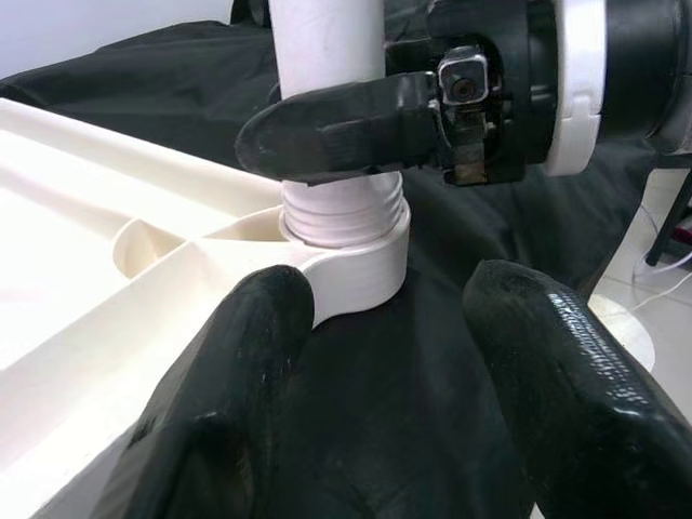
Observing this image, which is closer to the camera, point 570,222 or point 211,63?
point 570,222

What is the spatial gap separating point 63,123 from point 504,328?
294 millimetres

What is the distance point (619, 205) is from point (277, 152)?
0.661 ft

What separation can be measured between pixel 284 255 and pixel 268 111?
5.3 cm

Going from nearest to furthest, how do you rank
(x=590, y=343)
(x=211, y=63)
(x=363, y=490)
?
(x=590, y=343), (x=363, y=490), (x=211, y=63)

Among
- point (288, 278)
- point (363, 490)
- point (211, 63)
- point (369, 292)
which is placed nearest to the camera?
point (288, 278)

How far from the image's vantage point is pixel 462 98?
0.402 ft

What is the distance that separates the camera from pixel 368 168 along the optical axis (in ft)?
0.433

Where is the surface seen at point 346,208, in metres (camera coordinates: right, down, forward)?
(-0.002, -0.017, 0.160)

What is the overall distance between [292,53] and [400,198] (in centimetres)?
6.9

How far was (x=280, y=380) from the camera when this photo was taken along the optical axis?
73 mm

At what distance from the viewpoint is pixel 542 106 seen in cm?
12.2

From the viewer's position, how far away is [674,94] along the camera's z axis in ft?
0.383

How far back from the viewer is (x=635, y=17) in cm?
11.1

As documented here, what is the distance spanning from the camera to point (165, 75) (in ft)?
1.333

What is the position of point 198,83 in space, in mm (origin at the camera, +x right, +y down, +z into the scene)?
(-140, -156, 397)

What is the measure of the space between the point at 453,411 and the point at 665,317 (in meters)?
0.983

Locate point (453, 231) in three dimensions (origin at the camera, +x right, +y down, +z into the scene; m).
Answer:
(0.049, -0.012, 0.213)

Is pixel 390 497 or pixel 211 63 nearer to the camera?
pixel 390 497

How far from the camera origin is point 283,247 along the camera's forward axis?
0.167m

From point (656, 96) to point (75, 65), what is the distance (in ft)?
1.616

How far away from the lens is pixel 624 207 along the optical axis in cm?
24.5
